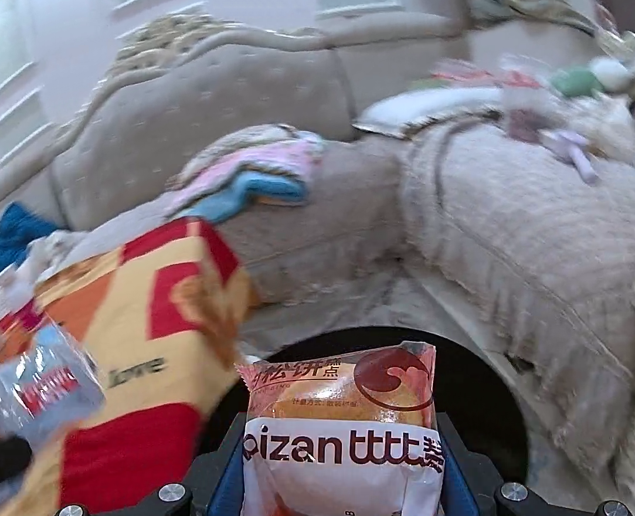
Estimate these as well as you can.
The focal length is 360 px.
1. Would the pink-and-white pastry packet located at (342,430) be farther from the viewpoint than the beige tufted fabric sofa located at (239,108)? Return a boolean.
false
2. Which one is farther, camera-wise: the spot at (43,201) or the spot at (617,508)? Answer in a sentence.
Between the spot at (43,201) and the spot at (617,508), the more distant from the lens is the spot at (43,201).
3. I want to know how far the spot at (243,213) is from the camera. Answer in a sentence.
From the lens, the spot at (243,213) is about 105.0 cm away.
4. Next, the distance between the beige tufted fabric sofa located at (239,108) and the pink-and-white pastry packet located at (342,430). Answer in a sentence.
Measured point to point, the beige tufted fabric sofa located at (239,108) and the pink-and-white pastry packet located at (342,430) are 160.4 cm apart.
5. Answer this for the image: the spot at (170,226) closer to the camera than the spot at (350,438)? Return a boolean.
false
